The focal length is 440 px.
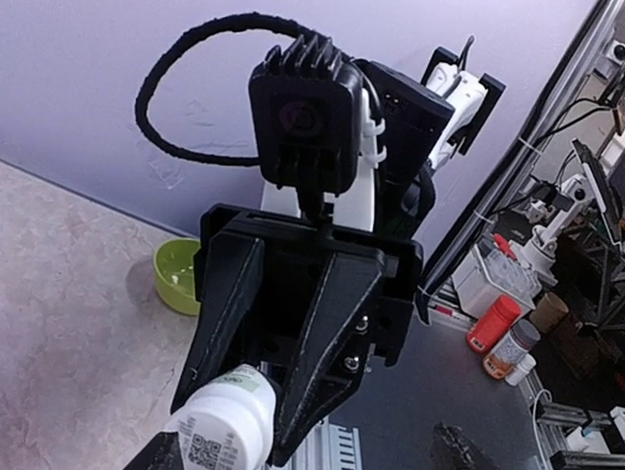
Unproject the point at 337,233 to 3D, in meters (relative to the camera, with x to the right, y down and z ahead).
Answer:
(0.011, -0.001, 0.187)

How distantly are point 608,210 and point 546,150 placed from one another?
0.490 feet

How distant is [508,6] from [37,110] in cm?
76.7

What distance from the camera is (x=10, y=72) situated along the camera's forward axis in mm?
570

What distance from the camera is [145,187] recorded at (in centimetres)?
69.0

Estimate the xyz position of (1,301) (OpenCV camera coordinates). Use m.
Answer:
(-0.340, 0.073, 0.391)

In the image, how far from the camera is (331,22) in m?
0.568

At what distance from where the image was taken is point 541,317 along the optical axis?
9.466 feet

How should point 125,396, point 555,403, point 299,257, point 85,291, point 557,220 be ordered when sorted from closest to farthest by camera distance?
point 299,257, point 125,396, point 85,291, point 555,403, point 557,220

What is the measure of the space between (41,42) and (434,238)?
74.1 centimetres

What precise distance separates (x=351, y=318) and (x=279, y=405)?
39 mm

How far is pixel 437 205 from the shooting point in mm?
723

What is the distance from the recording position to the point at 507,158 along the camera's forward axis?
0.667 m

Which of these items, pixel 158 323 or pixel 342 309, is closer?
pixel 342 309

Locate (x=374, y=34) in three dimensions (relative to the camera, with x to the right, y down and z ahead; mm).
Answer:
(90, -287, 577)

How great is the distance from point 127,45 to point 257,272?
0.557 metres

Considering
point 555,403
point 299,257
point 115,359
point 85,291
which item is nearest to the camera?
point 299,257

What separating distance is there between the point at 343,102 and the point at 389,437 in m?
0.482

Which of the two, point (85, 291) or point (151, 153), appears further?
point (151, 153)

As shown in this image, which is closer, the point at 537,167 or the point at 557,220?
the point at 537,167

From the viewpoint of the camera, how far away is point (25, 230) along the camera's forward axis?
48.8 cm

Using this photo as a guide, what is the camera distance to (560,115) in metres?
0.609

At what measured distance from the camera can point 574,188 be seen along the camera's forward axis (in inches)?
28.96
